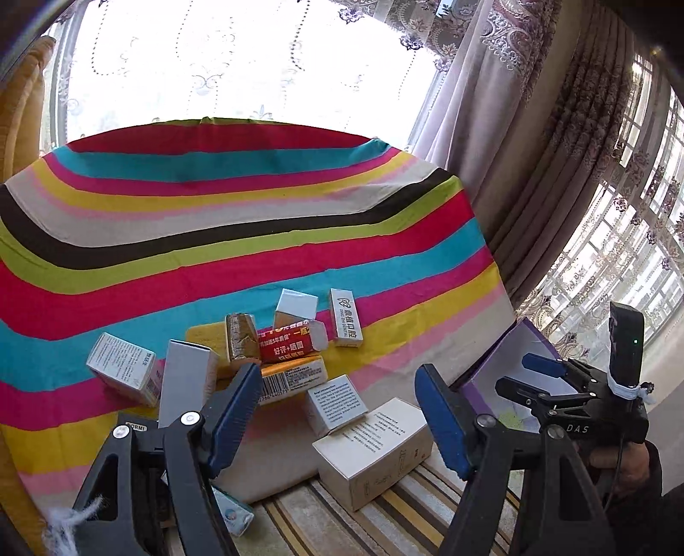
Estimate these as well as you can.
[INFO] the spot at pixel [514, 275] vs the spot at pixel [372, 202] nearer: The spot at pixel [372, 202].
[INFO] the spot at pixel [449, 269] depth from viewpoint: 0.504 m.
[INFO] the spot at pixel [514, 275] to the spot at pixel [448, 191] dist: 0.673 m.
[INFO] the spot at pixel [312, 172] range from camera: 0.600 m.
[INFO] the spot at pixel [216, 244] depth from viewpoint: 0.359 m.
